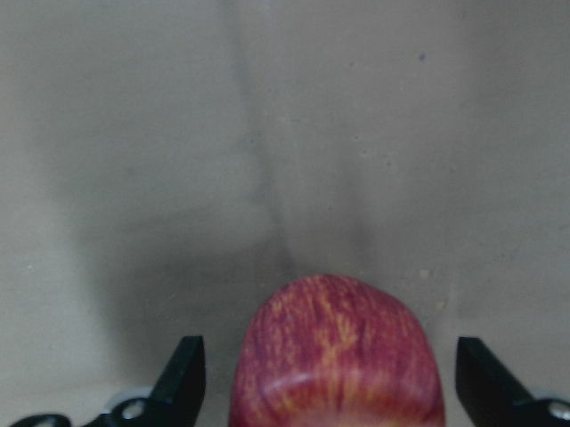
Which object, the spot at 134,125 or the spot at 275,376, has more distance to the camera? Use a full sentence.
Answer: Given the spot at 134,125 and the spot at 275,376, the farther one from the lens is the spot at 134,125.
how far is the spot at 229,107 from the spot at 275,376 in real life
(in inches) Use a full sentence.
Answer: The straight-line distance between the spot at 275,376 and the spot at 229,107 is 3.5 in.
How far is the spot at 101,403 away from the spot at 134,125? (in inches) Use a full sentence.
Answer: The distance of the spot at 101,403 from the spot at 134,125 is about 4.6 in.
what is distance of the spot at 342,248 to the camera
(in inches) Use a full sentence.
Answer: The photo places the spot at 342,248 at a depth of 6.0 in.
